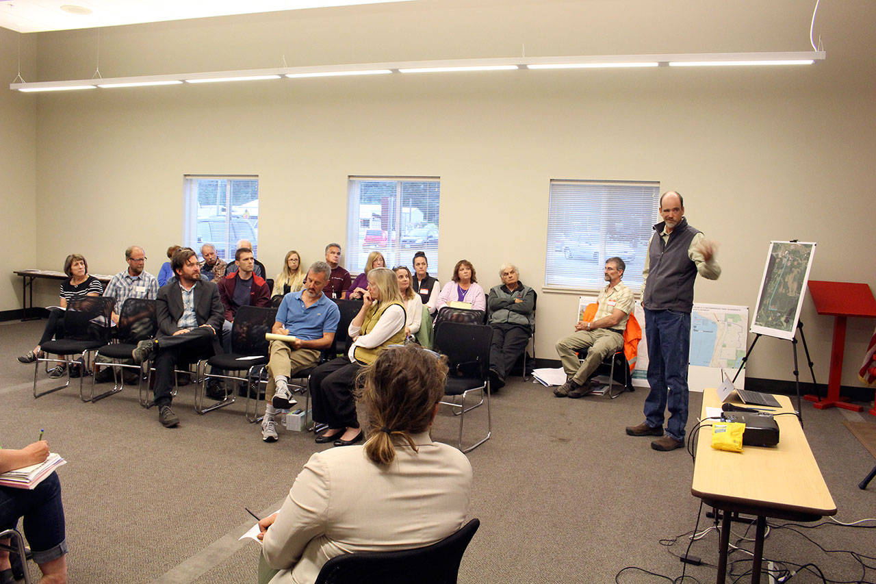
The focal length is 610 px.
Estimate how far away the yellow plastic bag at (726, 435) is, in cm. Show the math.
Edges: (711, 437), (742, 437)
True size ~ 11.6 cm
Size in pixels = 742 - 711 = 31 px
Distance = focal length * true size / size in pixels = 610 * 11.6 / 31 = 228.3 cm
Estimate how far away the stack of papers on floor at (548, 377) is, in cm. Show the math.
Edges: (532, 377), (566, 376)
True size ~ 35.8 cm
Size in pixels = sqrt((566 - 532)**2 + (377 - 376)**2) = 34 px
Distance = focal length * true size / size in pixels = 610 * 35.8 / 34 = 642.3 cm
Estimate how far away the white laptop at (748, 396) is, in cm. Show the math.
Edges: (722, 377), (781, 407)
True size ~ 32.3 cm
Size in pixels = sqrt((781 - 722)**2 + (407 - 377)**2) = 66 px
Distance = focal length * true size / size in pixels = 610 * 32.3 / 66 = 298.5 cm
